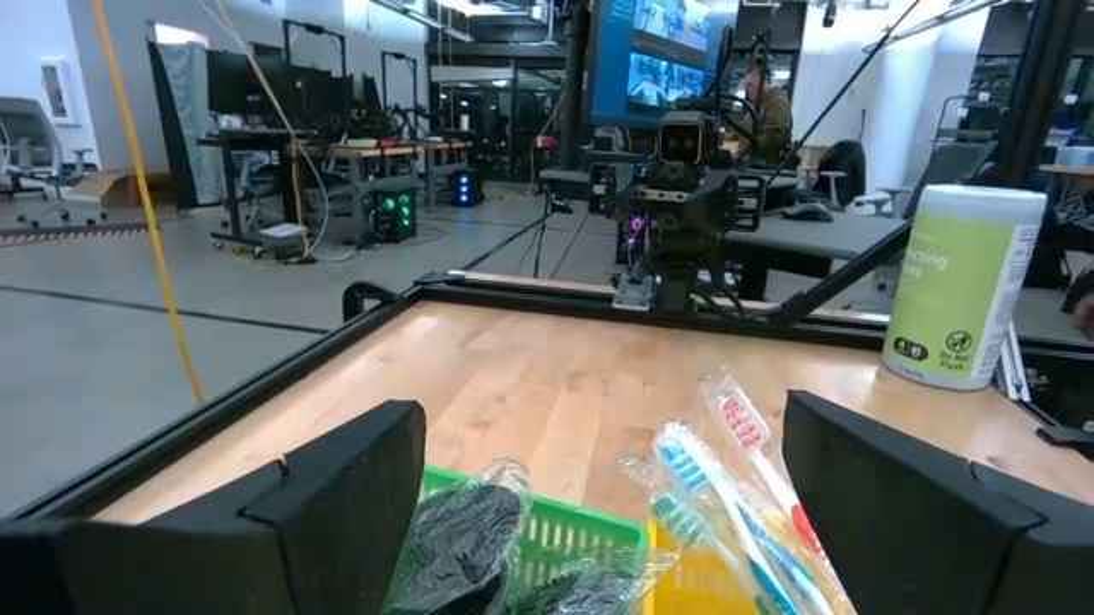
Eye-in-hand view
Prompt: If the image were rotated 180 degrees, which side of the white cylinder at pixel column 978, row 222 would the toothbrush at pixel column 701, row 475 be on, left or right?
A: left
B: right
Response: B

Prompt: Which direction should the toothbrush at pixel column 701, row 475 be pushed, toward the camera or away from the camera, so it ends up the same distance from the lens as the white cylinder at pixel column 978, row 222?
A: away from the camera
B: toward the camera
Response: A

Prompt: If a flashlight at the toothbrush at pixel column 701, row 475 were aimed straight at the white cylinder at pixel column 978, row 222, which way across the photo would its beam point, right or left?
A: right
B: left
Response: A

Prompt: Rejecting the object shown higher in the frame, which of the toothbrush at pixel column 701, row 475 or the white cylinder at pixel column 978, row 222 would be chosen?
A: the toothbrush
B: the white cylinder
Response: A

